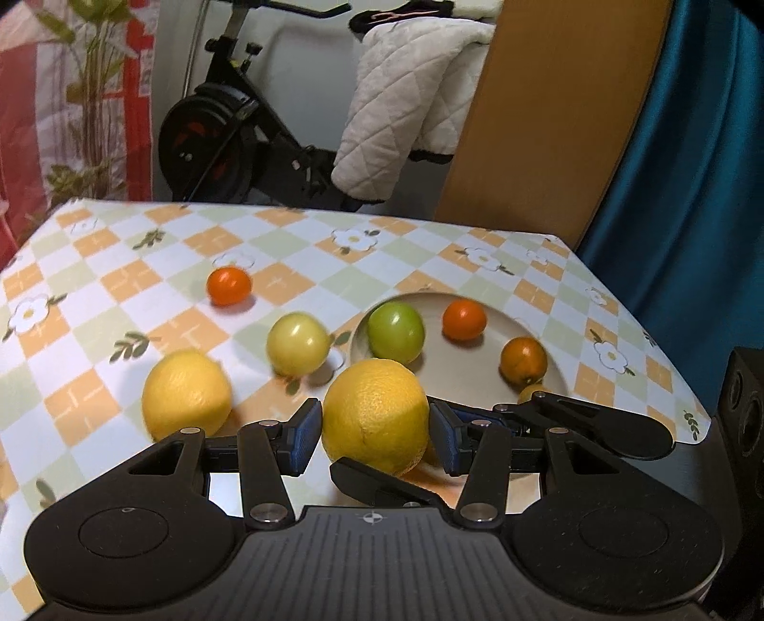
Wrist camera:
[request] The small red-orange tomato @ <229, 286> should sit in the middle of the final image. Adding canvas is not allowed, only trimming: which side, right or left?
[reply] Right
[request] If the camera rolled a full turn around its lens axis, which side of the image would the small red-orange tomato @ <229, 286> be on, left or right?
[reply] Left
